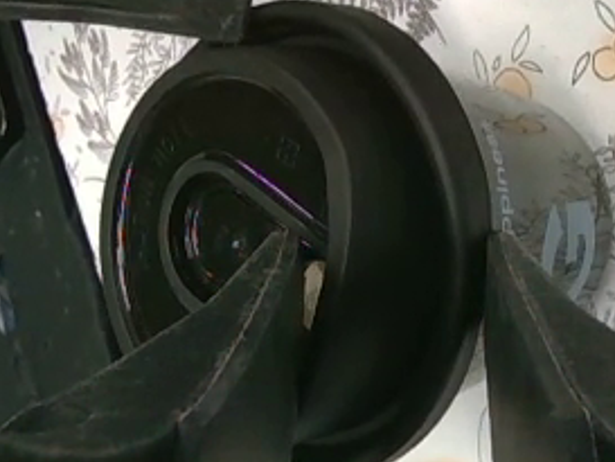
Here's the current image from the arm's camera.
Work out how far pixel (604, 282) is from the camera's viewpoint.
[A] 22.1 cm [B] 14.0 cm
A
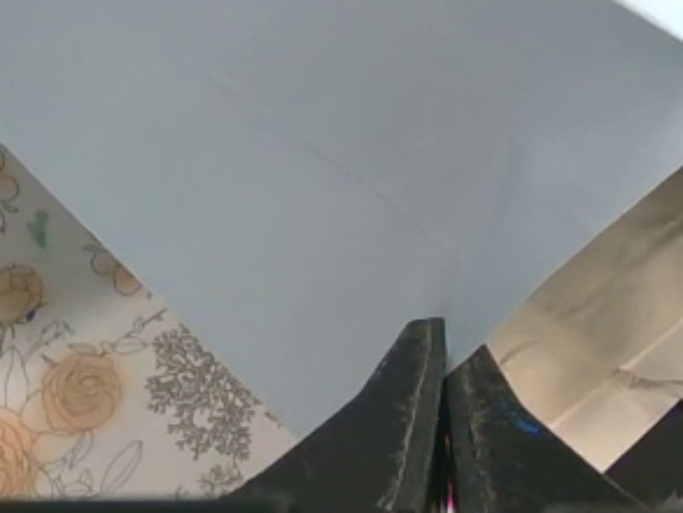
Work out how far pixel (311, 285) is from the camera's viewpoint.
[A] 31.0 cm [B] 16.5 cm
B
